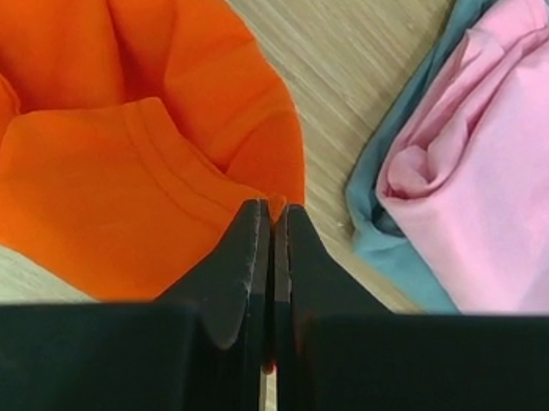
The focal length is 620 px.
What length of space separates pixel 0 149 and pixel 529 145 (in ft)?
1.116

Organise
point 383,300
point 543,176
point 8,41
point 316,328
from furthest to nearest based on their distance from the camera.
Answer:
point 383,300
point 543,176
point 8,41
point 316,328

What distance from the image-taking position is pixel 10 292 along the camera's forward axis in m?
0.340

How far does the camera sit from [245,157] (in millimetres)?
277

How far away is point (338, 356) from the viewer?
34 millimetres

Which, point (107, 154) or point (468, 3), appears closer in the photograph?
point (107, 154)

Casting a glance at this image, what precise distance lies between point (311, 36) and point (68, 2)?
0.168 metres

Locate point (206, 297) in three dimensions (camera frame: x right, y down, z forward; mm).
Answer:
(-9, 13, 88)

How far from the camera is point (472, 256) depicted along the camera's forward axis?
0.396 metres

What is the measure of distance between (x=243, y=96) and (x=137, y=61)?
0.057 meters

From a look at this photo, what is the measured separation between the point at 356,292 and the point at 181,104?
210 millimetres

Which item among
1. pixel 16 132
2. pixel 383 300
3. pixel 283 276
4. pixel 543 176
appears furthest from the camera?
pixel 383 300

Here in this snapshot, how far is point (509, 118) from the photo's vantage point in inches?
16.09

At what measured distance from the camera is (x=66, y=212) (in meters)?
0.252

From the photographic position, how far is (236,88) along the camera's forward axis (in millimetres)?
282

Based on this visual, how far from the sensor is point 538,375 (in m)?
0.033

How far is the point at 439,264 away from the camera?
0.408 m

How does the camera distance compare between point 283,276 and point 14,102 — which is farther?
point 14,102

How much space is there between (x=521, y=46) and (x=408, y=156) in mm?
126

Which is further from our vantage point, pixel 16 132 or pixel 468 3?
pixel 468 3

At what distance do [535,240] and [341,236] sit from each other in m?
0.139

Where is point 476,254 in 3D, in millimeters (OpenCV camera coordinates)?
(130, 31, 397)

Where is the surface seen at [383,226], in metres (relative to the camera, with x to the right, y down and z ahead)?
(0.075, 0.014, 0.423)
